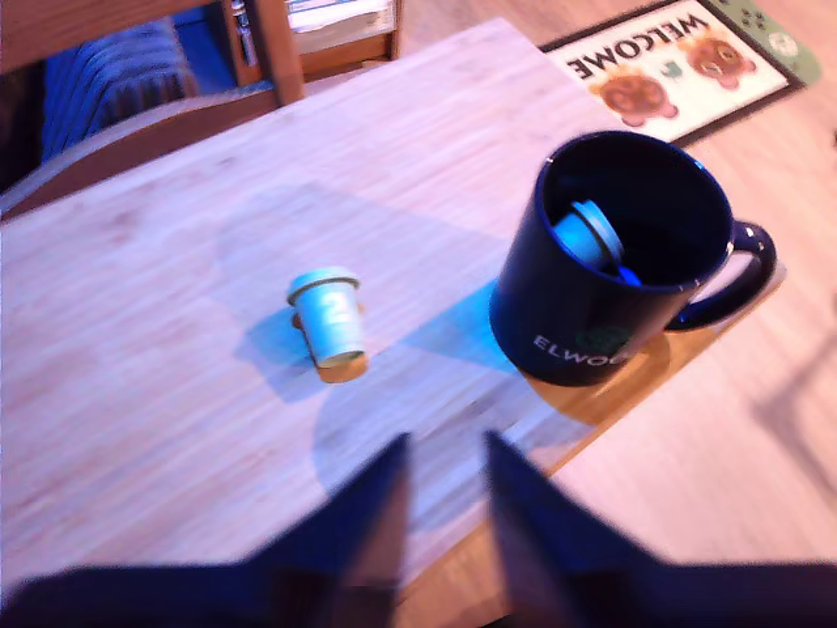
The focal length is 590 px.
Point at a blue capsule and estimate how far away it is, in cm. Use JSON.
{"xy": [593, 241], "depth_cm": 27.5}
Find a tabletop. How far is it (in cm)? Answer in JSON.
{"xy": [144, 391], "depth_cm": 28.1}
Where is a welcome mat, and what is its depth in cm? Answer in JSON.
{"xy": [666, 59], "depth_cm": 154.3}
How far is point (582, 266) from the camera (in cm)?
22.4
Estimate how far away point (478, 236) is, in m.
0.344
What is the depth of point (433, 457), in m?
0.280
